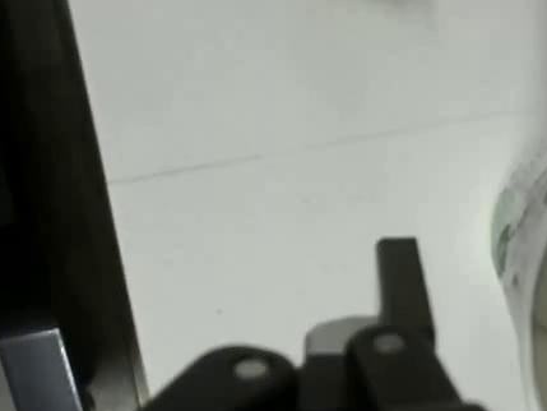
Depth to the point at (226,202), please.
10.8 in

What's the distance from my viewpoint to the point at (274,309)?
10.9 in

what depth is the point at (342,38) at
10.4 in

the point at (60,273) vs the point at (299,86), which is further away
the point at (60,273)

